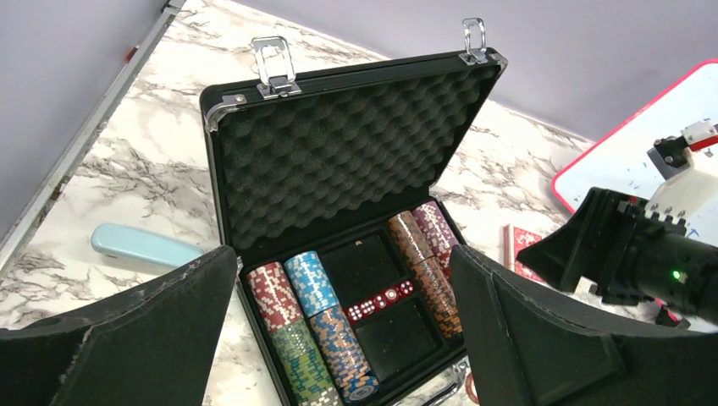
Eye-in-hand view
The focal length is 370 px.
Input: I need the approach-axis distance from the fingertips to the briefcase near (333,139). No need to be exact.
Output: around 186 millimetres
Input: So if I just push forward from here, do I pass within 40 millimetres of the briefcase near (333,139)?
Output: no
